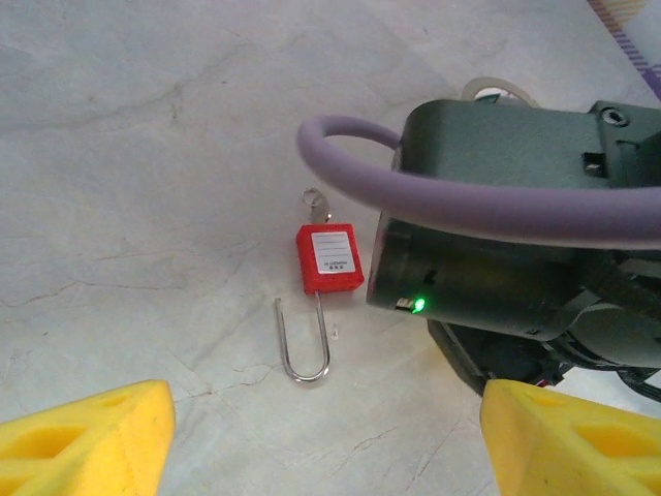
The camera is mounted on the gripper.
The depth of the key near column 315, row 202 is 31.6 centimetres.
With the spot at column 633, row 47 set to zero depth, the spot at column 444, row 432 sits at -38.9 centimetres.
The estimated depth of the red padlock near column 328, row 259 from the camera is 27.6 centimetres.
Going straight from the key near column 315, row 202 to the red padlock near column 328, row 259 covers 6.0 centimetres.
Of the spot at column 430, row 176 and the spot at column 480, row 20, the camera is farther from the spot at column 480, row 20.
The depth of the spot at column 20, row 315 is 22.4 centimetres.
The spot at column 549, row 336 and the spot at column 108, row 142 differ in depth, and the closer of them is the spot at column 549, row 336.
